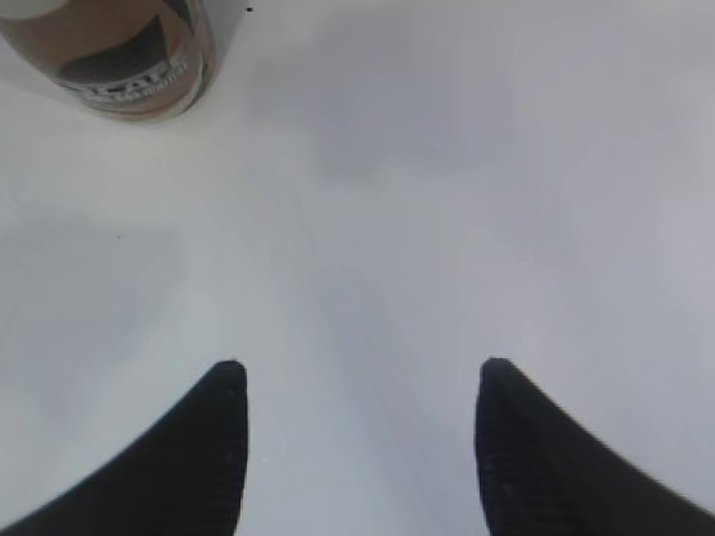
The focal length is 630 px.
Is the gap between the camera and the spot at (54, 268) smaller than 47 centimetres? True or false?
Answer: true
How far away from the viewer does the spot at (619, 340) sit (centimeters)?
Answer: Somewhere near 27.5 centimetres.
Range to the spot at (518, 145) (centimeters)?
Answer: The camera is 26.7 centimetres from the spot at (518, 145).
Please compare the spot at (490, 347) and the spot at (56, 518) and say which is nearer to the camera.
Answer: It looks like the spot at (56, 518) is nearer.
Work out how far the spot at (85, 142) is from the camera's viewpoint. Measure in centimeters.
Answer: It's about 24.4 centimetres away.
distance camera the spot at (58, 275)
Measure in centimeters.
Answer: 24.5 centimetres, roughly.
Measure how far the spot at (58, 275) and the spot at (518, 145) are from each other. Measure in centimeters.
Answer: Estimated: 19.4 centimetres.
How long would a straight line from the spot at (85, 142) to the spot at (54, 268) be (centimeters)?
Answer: My estimate is 5.0 centimetres.
